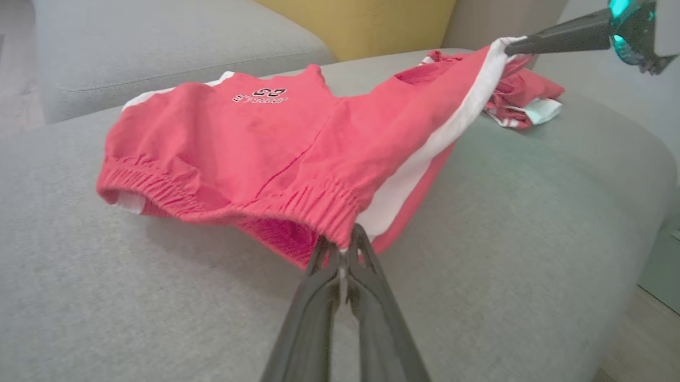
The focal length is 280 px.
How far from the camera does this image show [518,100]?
1.116 ft

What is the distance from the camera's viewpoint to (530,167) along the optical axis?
0.304 metres

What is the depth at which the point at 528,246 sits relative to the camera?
0.230 m

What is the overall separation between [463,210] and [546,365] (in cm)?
12.5

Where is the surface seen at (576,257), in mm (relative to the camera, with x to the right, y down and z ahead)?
(209, 59, 236)

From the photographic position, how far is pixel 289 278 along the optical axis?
6.98 inches

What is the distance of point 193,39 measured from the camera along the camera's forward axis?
1.750ft

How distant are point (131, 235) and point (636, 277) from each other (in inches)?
16.94

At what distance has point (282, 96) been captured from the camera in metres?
0.302

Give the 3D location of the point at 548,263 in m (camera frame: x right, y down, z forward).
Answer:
(0.174, 0.061, 0.224)

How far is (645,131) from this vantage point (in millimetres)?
457

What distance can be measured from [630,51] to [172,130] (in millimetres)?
349

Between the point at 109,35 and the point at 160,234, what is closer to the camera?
the point at 160,234

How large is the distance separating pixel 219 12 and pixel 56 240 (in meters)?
0.656

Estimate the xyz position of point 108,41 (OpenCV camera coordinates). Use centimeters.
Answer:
(-40.9, -26.5, 48.9)

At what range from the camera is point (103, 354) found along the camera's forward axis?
0.444ft

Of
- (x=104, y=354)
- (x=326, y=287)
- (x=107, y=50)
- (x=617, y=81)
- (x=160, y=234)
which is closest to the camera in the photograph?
(x=326, y=287)

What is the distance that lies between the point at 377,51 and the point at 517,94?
0.424 m

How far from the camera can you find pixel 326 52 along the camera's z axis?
2.242 feet

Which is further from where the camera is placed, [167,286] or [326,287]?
[167,286]

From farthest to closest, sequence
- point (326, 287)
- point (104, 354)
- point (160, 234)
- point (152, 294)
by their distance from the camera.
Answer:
point (160, 234), point (152, 294), point (104, 354), point (326, 287)

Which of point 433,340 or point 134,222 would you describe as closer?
point 433,340

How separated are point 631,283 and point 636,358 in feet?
1.698
